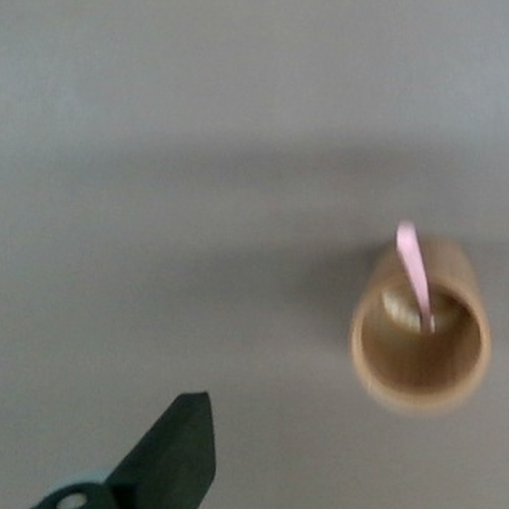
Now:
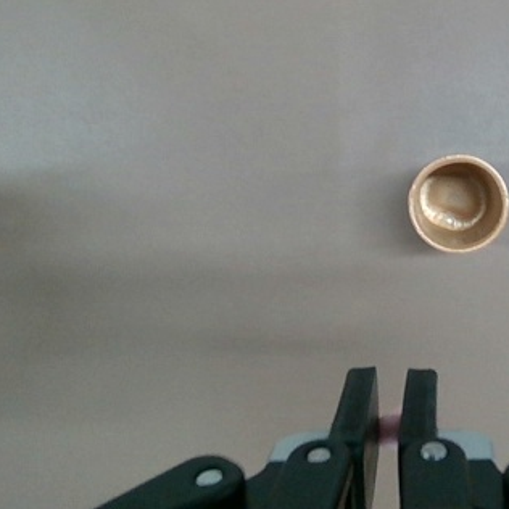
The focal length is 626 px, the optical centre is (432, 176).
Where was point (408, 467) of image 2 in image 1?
on the gripper
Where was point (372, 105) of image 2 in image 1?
[314, 172]
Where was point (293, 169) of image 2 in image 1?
[212, 254]
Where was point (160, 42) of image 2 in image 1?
[30, 84]
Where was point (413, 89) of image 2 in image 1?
[368, 151]
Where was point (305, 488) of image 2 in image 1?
on the gripper
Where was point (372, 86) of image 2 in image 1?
[314, 146]
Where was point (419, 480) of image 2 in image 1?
on the gripper
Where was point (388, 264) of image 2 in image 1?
[337, 376]
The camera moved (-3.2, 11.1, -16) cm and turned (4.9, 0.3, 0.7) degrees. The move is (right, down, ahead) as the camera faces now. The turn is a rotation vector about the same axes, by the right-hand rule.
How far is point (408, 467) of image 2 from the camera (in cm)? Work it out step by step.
Same point in image 1: it moves with the camera, so can't triangulate
Estimated depth ≈ 11.3 cm
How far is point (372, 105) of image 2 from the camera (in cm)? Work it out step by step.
Same point in image 1: (314, 172)
Lens distortion: small
With the camera's turn undone = (314, 172) rotated by (-4.9, -0.3, -0.7) degrees = (311, 227)
Shift in y = 227 - 105 = 122 px
Pixels from centre = 227 - 176 = 51 px
Depth = (focal length * move down - pixels from centre * move ahead) / shift = (626 * 11.1 - 51 * (-16)) / 122 = (6948.6 - (-816)) / 122 = 7764.6 / 122 = 63.6 cm
